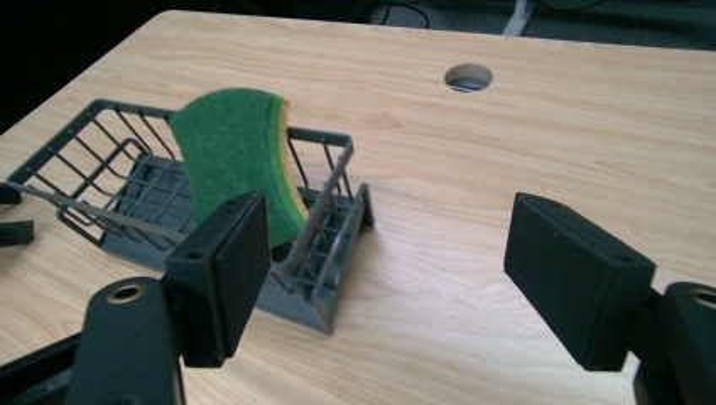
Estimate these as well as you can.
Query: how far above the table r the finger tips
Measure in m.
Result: 0.161
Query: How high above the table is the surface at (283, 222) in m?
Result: 0.086
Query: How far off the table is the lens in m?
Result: 0.256
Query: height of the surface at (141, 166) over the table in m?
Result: 0.045
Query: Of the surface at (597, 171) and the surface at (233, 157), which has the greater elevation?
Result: surface at (233, 157)
